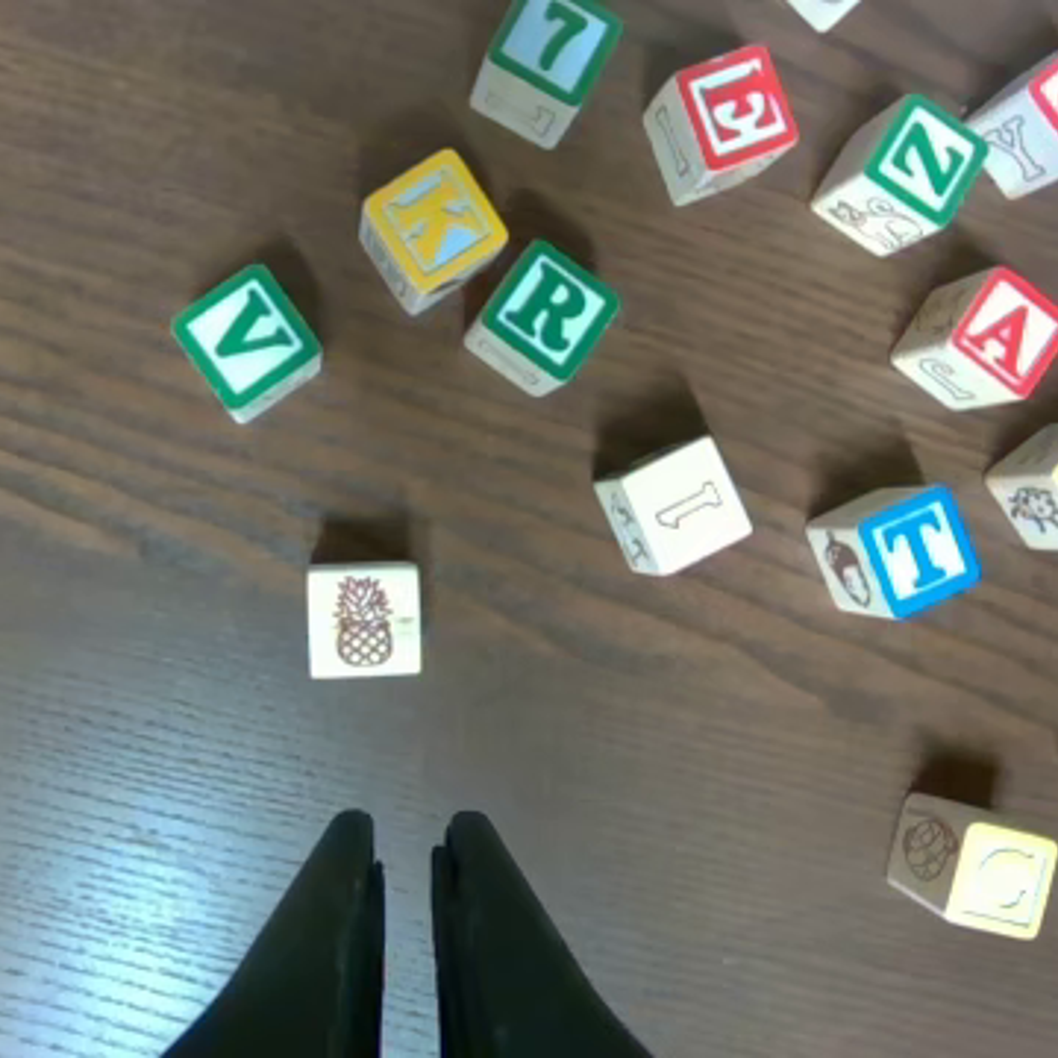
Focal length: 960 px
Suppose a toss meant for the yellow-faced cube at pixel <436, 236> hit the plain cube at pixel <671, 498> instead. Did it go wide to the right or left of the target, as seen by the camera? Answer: right
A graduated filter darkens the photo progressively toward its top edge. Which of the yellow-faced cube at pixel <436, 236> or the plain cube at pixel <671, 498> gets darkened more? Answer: the yellow-faced cube
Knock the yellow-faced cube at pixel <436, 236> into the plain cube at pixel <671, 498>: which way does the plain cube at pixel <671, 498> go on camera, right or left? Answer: right
